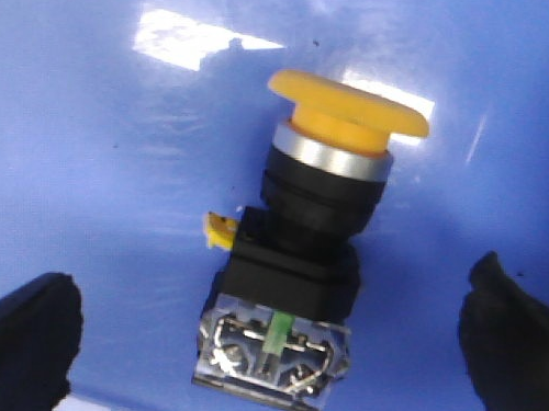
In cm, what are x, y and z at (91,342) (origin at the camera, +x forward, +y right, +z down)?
(15.8, -5.3, 3.9)

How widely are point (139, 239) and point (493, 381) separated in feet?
0.317

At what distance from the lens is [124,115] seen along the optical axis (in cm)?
14.2

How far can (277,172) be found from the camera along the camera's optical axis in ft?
0.389

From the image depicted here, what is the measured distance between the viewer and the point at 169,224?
5.86 inches

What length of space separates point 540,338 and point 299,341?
60 mm

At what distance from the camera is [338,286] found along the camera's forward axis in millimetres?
124

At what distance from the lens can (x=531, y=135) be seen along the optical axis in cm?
14.0

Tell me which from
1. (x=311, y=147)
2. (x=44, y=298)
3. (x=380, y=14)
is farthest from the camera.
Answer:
(x=380, y=14)

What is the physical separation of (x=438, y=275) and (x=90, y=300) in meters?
0.098

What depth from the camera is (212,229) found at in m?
0.125

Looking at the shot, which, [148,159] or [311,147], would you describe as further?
[148,159]

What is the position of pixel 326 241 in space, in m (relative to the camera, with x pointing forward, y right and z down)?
(0.123, 0.012, 0.008)

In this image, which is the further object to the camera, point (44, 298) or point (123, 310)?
point (123, 310)

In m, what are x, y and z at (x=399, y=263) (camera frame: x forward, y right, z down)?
(0.150, 0.035, 0.016)

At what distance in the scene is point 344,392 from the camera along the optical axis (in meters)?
0.159

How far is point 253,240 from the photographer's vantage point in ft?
0.404

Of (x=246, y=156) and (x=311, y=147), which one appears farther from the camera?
(x=246, y=156)

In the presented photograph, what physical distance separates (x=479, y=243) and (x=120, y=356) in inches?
4.18

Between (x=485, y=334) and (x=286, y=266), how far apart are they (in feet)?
0.149

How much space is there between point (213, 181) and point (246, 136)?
1.5 cm

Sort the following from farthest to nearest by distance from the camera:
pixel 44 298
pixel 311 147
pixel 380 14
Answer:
pixel 380 14, pixel 311 147, pixel 44 298

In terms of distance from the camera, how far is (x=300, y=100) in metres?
0.111
